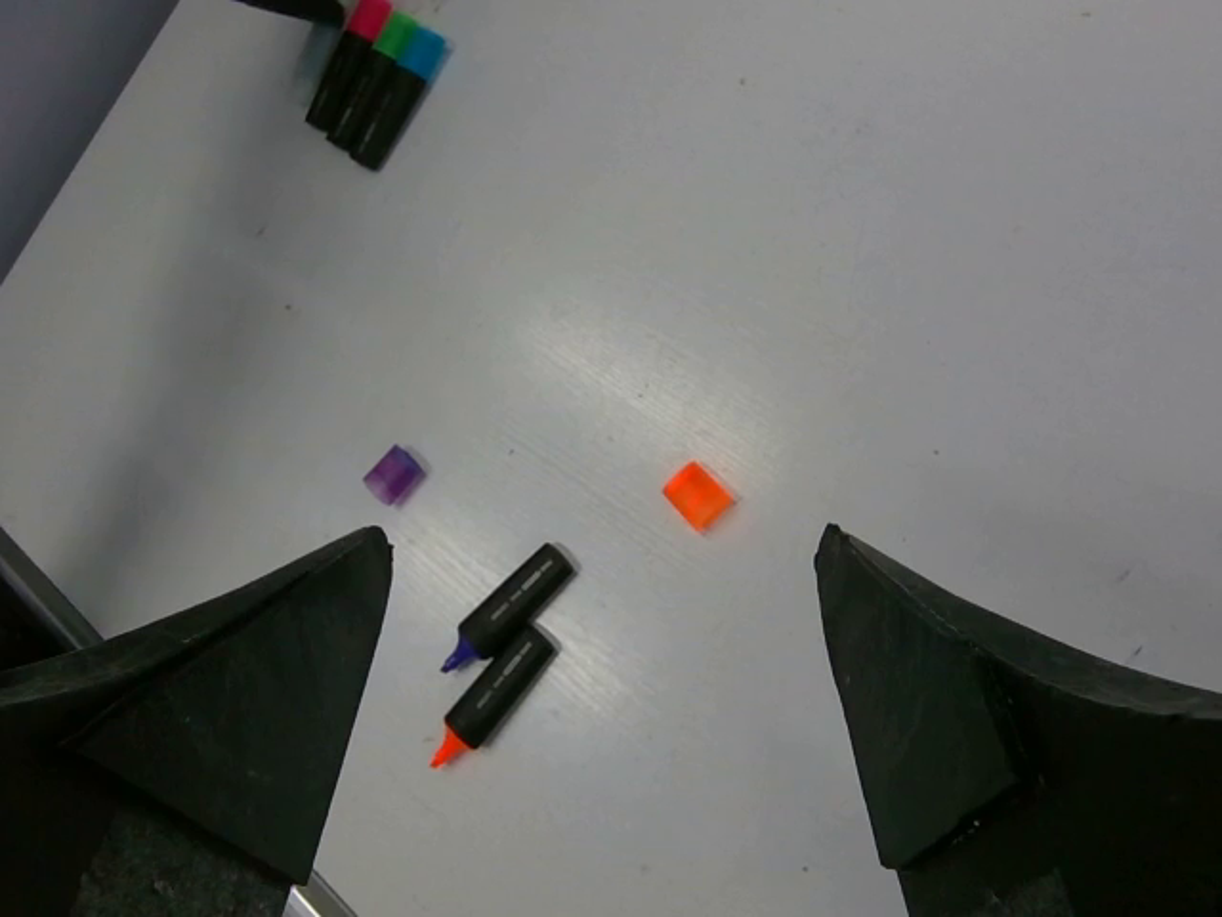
Prompt: A gripper sweeps horizontally across the image from the right edge to the left edge. Which does it pass first, the green cap at 392,39 or the orange cap at 694,488? Format: JSON
Response: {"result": "the orange cap"}

Prompt: In pixel coordinates with the origin at the top-left and y increasing downward, which has the larger y value: the green cap at 392,39 or the orange cap at 694,488? Format: JSON
Response: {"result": "the orange cap"}

Prompt: If you cut the picture in two and binned the half with the green cap at 392,39, which half, left or right, did you bin? Format: JSON
Response: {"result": "left"}

Prompt: Were the wrist camera rolled upside down about its lens axis, would the orange cap at 694,488 show up to the right or left of the purple cap at 392,478? Format: JSON
Response: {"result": "left"}

